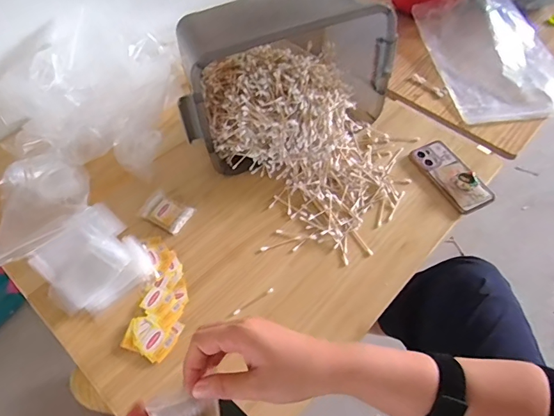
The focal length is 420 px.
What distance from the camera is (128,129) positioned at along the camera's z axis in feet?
2.384

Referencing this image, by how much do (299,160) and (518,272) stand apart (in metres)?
0.970

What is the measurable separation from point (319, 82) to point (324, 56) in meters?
0.194

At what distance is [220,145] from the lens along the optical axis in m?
0.764

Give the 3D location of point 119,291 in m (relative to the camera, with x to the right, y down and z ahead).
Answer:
(-0.249, 0.132, 0.664)

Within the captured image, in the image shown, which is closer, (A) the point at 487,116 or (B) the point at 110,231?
(B) the point at 110,231

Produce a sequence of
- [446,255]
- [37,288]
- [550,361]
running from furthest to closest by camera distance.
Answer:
[446,255] → [550,361] → [37,288]

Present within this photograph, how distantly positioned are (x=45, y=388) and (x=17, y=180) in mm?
602

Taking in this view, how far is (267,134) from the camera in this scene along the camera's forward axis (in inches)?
29.72

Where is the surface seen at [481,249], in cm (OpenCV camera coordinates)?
(70.0, 14.1, 143.9)

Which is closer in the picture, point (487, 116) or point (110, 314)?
point (110, 314)

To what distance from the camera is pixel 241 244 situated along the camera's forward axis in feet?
2.352

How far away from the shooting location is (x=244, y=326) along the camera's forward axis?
1.152 feet

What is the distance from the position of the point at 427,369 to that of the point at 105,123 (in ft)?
2.061

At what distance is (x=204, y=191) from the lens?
2.876 ft

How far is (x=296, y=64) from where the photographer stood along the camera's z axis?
2.469ft

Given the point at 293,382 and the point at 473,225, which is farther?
the point at 473,225

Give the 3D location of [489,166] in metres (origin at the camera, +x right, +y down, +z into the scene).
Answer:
(0.446, -0.088, 0.881)

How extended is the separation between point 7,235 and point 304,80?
22.28 inches

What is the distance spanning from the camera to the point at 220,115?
0.744 metres

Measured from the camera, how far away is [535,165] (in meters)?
1.624

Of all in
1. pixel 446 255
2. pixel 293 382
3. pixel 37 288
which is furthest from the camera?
pixel 446 255

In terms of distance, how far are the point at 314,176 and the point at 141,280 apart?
1.166 feet
